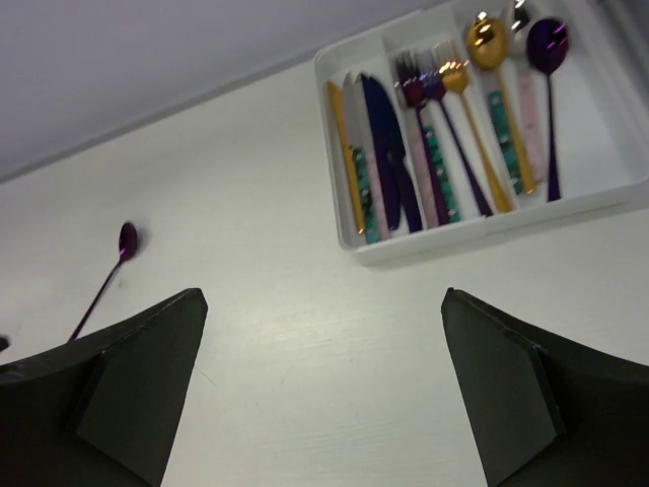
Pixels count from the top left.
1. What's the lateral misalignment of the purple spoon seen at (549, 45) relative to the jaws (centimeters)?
22.5 cm right
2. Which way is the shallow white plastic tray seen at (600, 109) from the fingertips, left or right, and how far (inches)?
10.3 in right
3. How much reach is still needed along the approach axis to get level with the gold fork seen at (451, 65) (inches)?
13.9 in
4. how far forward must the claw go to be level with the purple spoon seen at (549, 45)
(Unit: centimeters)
32.6 cm
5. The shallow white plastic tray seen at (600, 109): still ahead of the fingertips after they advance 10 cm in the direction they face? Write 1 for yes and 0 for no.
1
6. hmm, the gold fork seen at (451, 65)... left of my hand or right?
right
